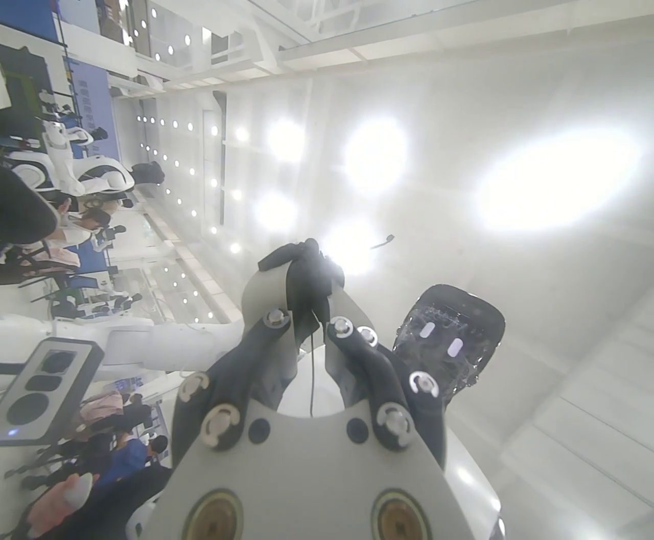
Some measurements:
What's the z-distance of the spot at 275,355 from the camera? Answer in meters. 0.083 m
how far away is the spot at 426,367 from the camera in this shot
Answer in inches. 15.8 in
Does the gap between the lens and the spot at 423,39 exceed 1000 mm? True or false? true
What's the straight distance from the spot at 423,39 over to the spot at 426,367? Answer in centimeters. 444.8 cm
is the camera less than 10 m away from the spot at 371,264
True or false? true
